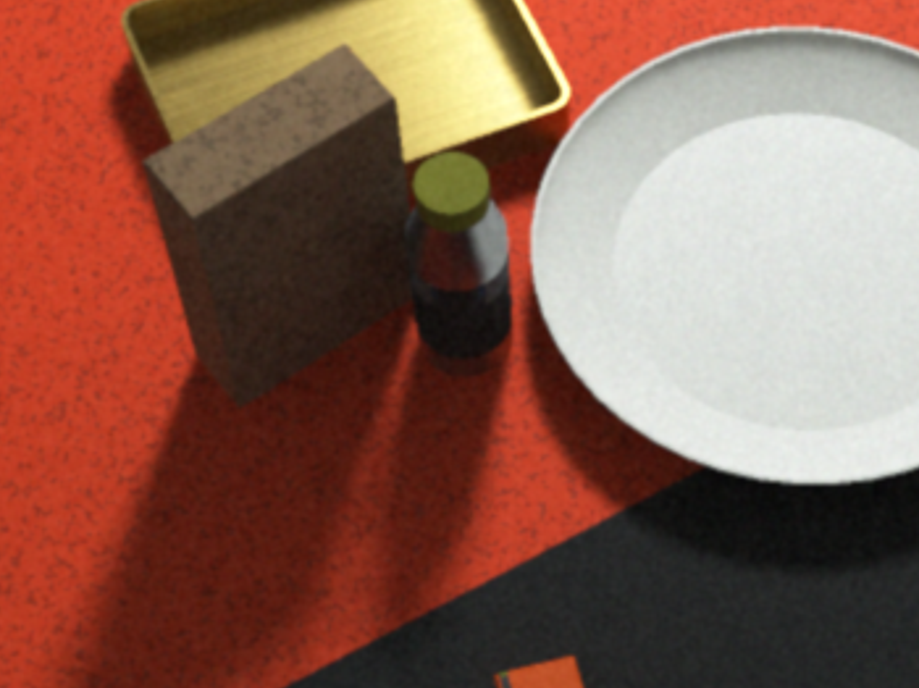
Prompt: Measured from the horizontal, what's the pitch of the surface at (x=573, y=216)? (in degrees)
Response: 27

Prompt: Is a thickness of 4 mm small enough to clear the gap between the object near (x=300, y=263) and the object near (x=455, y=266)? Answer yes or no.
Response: yes

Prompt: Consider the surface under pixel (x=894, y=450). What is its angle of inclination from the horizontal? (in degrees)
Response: 28

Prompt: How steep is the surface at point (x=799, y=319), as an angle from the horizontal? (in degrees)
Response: 0

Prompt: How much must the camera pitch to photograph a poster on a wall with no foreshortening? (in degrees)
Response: 58

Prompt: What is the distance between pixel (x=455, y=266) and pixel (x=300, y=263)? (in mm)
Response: 65

